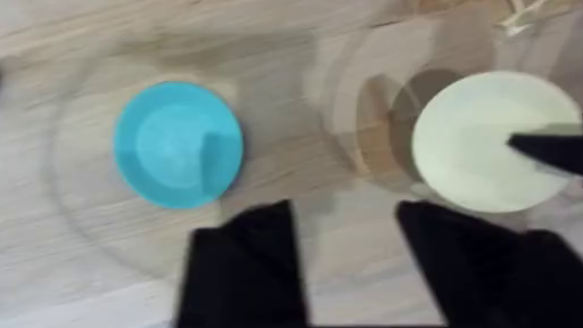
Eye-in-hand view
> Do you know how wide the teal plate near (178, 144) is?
Roughly 12 centimetres.
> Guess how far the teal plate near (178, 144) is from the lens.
Roughly 38 centimetres.
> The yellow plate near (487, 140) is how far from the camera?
Roughly 33 centimetres.
